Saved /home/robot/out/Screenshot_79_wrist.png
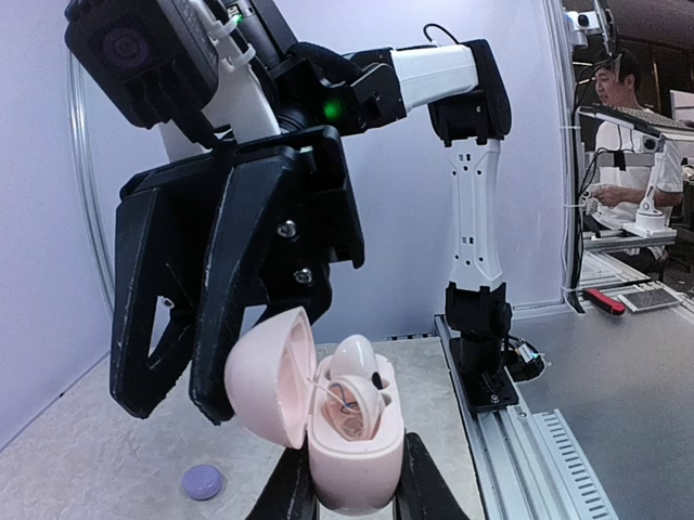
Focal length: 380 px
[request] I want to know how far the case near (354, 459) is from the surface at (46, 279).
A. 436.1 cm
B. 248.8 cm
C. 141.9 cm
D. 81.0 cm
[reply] D.
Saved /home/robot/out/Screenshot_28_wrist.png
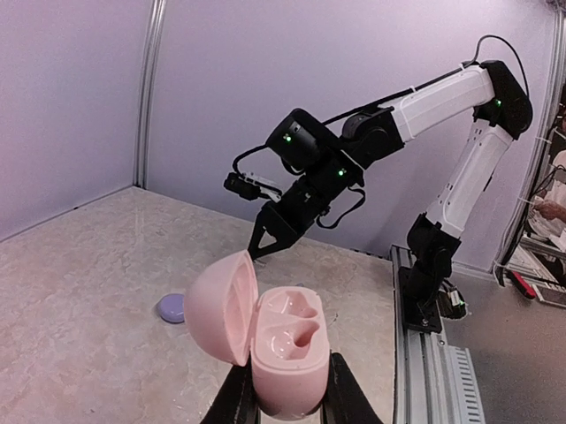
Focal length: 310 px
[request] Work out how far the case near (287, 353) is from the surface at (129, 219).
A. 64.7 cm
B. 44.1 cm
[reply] A.
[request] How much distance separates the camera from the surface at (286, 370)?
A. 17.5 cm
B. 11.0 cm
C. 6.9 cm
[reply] C.
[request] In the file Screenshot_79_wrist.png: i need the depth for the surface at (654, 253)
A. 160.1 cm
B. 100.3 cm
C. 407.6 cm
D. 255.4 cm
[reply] B.
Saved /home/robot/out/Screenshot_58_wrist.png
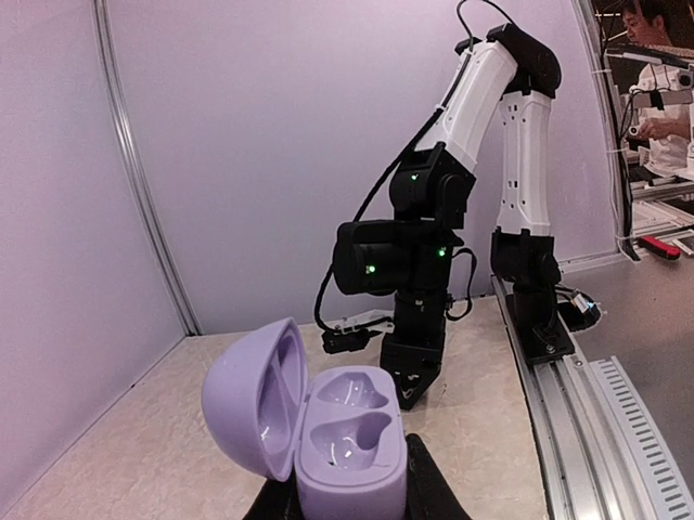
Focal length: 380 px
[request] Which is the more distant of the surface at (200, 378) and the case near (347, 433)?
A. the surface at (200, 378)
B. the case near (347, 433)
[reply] A.
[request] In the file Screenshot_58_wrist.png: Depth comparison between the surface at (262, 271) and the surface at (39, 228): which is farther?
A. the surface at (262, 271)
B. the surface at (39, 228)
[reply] A.
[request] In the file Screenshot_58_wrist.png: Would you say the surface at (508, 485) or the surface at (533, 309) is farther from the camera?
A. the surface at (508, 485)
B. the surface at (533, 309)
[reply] B.
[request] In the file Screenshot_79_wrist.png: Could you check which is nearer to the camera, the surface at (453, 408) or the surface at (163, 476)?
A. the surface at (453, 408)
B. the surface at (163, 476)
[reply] B.
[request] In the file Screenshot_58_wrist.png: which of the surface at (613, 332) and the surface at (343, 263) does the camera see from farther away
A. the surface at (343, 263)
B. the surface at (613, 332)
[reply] B.
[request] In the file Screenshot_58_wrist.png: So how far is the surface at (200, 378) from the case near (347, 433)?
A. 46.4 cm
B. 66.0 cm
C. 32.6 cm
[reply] B.
